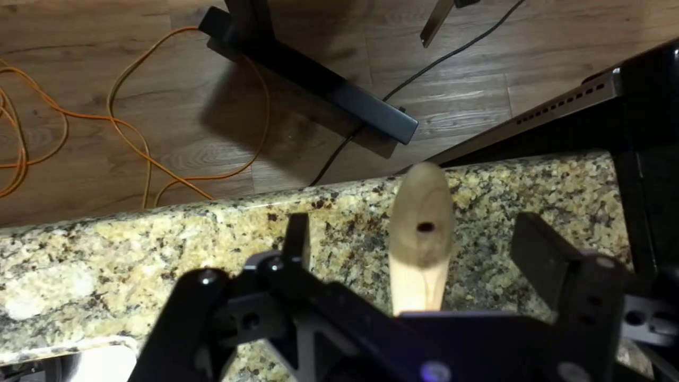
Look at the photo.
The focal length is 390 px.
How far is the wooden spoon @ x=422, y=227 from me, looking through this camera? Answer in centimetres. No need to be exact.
13 centimetres from the camera.
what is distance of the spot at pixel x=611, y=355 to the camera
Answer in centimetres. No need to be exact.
Its depth is about 7 centimetres.
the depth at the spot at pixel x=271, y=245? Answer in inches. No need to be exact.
That's 12 inches.
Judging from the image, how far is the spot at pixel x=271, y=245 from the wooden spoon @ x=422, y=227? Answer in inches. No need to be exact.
Around 7 inches, point to point.
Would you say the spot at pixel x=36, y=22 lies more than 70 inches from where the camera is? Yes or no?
No
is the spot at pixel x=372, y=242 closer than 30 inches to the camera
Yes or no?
Yes
